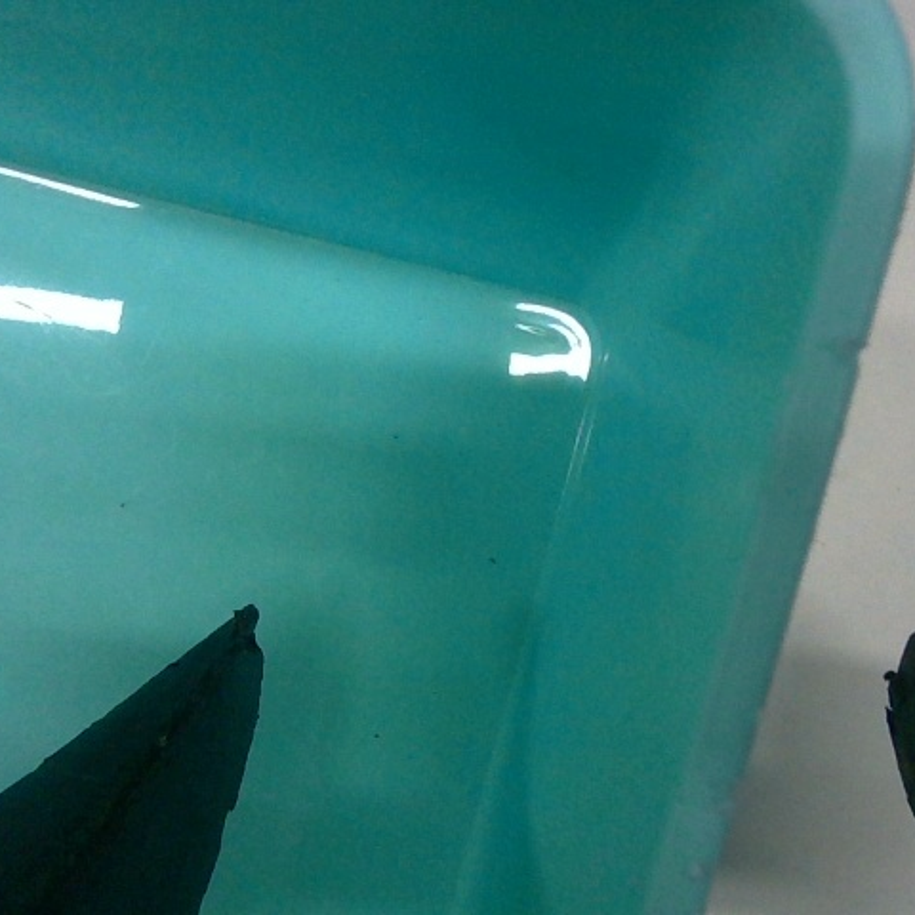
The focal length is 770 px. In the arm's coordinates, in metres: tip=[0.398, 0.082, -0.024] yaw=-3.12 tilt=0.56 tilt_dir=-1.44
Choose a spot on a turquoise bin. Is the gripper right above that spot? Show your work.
Turquoise bin: at (429, 332)
Spot straight below the gripper: (571, 601)
Offset right in the image ≈ -0.028 m
Offset up in the image ≈ 0.050 m
Image right, in the arm's axes = (cos(yaw), sin(yaw)) = (cos(-3.12), sin(-3.12)) = (-1.000, -0.022)
Image up, in the arm's axes = (-sin(yaw), cos(yaw)) = (0.022, -1.000)
Move = offset right · image right + offset up · image up = -0.028 · (-1.000, -0.022) + 0.050 · (0.022, -1.000) = (0.029, -0.049) m
Target = tip + move = (0.398, 0.082) + (0.029, -0.049) = (0.427, 0.033) m
Distance to move = √(0.029² + (-0.049)²) = 0.057 m
Lined up (within 0.02 m)? 0.057 ≥ 0.02, so no
